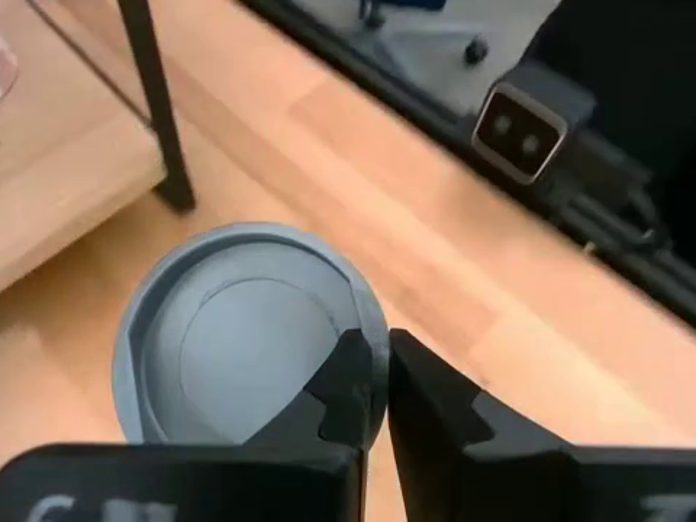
Need depth of the spot at (55, 184) from the camera. Give it in inches. Round it. -> 9 inches
What's the distance to the spot at (138, 137) from the camera position (inches)? Round it. -> 9 inches
distance from camera to the spot at (325, 74) (inches)? Round it. -> 12 inches
